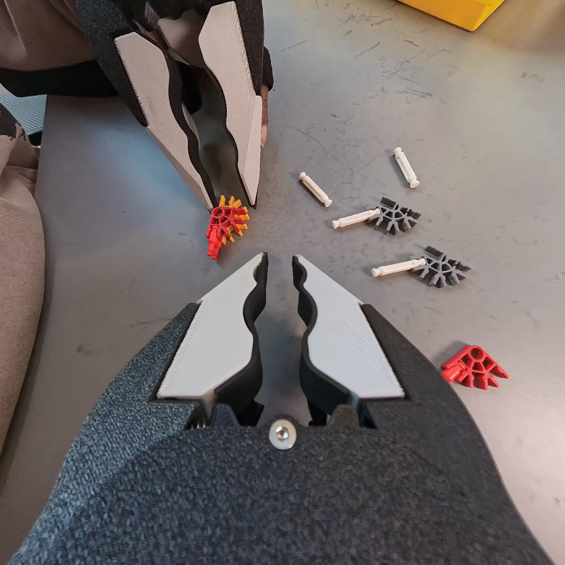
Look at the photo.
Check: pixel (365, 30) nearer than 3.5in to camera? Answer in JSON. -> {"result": false}
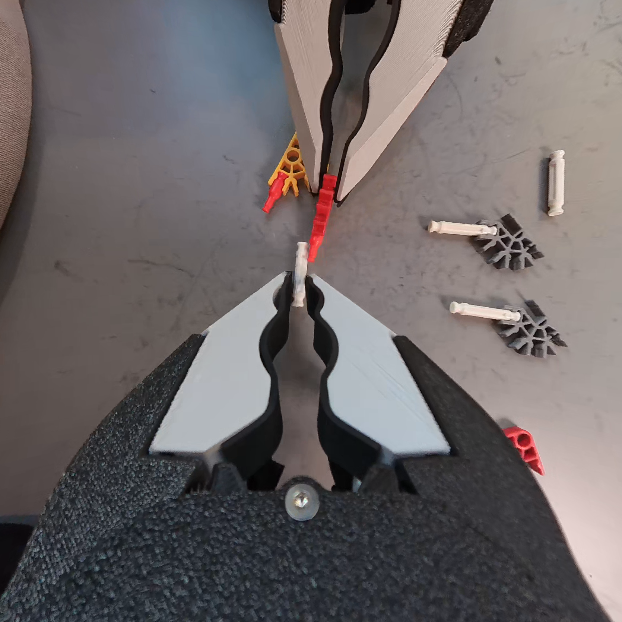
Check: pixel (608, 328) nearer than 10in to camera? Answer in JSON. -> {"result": true}
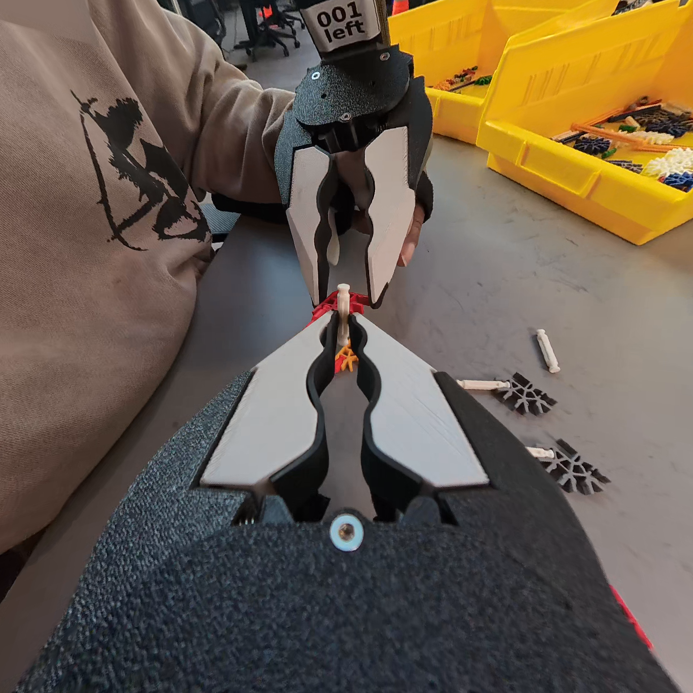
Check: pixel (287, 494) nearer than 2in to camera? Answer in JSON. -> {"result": false}
